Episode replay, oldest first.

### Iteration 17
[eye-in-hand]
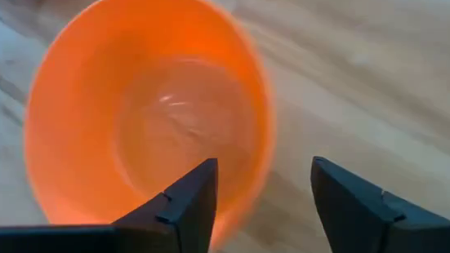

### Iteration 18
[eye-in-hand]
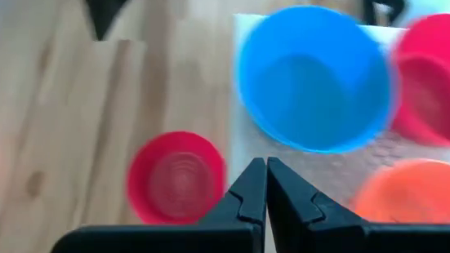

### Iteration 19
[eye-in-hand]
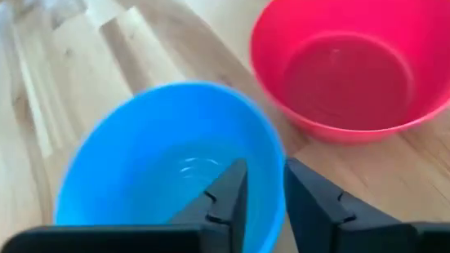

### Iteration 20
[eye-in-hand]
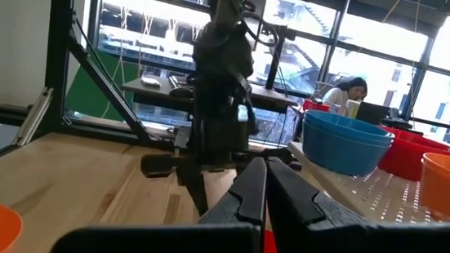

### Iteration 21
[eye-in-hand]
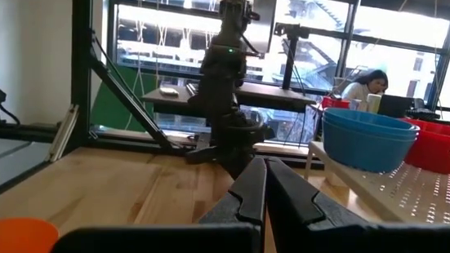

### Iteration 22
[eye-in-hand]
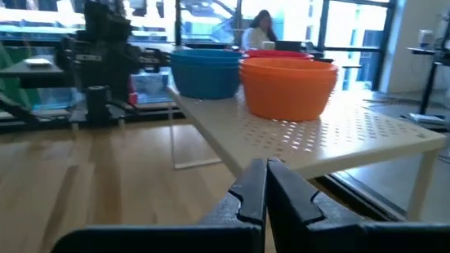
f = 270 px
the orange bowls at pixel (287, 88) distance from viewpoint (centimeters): 26.3
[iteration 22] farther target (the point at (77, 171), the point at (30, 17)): point at (30, 17)
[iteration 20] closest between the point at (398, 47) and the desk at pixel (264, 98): desk at pixel (264, 98)
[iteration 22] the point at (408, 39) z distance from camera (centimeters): 408.8
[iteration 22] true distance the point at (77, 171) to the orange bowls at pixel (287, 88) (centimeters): 41.1
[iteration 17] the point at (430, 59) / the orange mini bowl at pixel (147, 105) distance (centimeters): 14.3
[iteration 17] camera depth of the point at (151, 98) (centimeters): 14.3
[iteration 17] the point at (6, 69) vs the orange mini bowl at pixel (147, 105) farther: point at (6, 69)
